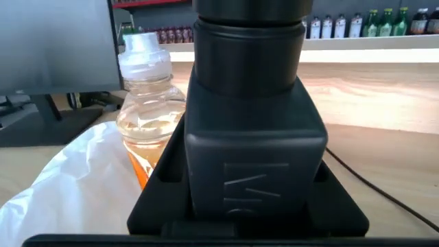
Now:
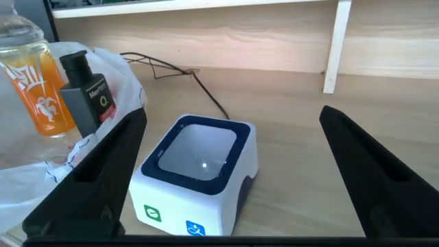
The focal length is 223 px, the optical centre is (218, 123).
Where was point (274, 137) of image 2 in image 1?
out of view
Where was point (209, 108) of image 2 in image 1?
[365, 192]
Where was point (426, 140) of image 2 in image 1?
out of view
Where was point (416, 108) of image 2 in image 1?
out of view
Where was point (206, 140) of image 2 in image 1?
out of view
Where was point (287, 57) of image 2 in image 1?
[417, 116]
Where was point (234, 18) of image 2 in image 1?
[351, 69]
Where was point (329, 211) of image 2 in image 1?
out of view
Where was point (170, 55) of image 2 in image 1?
hidden
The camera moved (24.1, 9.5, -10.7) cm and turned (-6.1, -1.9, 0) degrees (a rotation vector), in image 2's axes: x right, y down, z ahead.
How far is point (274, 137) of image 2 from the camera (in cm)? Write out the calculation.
Match in image 1: out of view, so can't triangulate
Depth ~ 33.6 cm
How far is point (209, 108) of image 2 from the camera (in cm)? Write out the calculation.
Match in image 1: (365, 192)
Lens distortion: small
Corrected for the turn = (365, 192) rotated by (6.1, 1.9, 0) degrees = (372, 168)
Disparity in x = 372 - 209 = 163 px
Pixels from centre = 372 - 218 = 154 px
Depth = (focal length * move right - pixels from centre * move ahead) / disparity = (223 * 24.1 - 154 * (-10.7)) / 163 = (5374.3 - (-1647.8)) / 163 = 7022.1 / 163 = 43.1 cm
